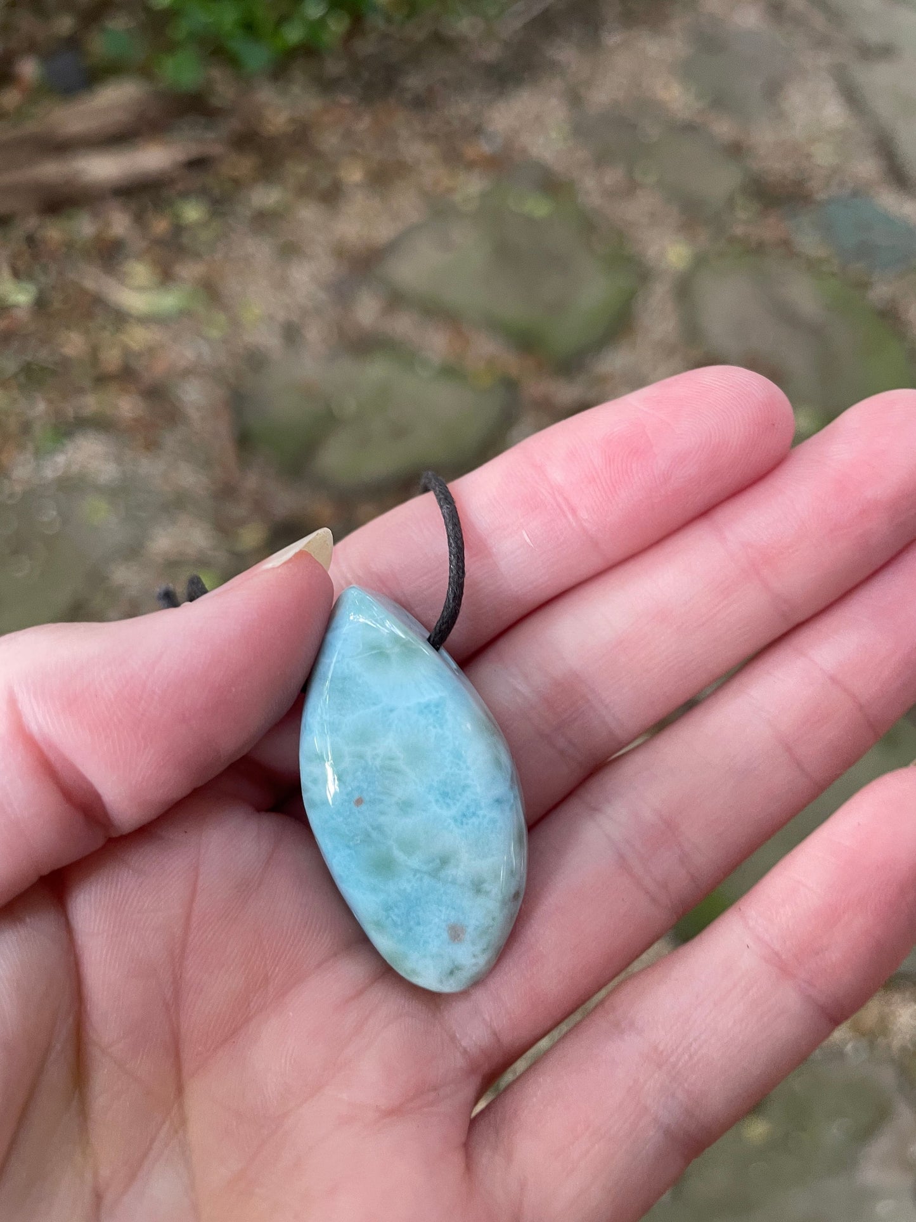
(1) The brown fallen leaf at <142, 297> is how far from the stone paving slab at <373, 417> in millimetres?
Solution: 193 mm
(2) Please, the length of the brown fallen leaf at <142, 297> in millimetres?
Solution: 96 mm
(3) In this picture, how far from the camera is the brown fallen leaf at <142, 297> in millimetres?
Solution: 1053 mm
